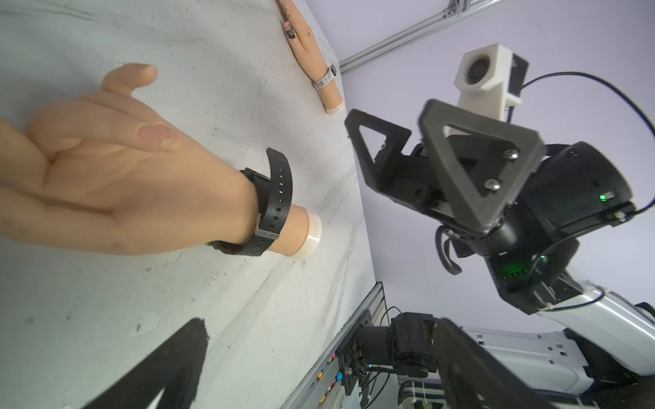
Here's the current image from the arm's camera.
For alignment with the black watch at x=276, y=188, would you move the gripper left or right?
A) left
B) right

A) left

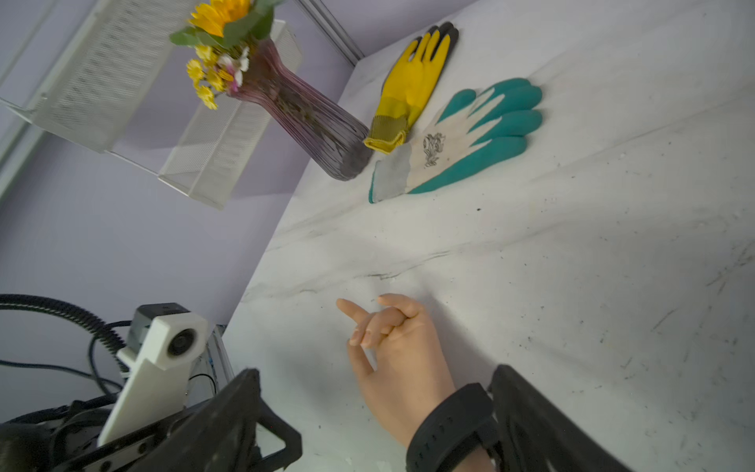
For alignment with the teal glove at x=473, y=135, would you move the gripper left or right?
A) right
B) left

A) right

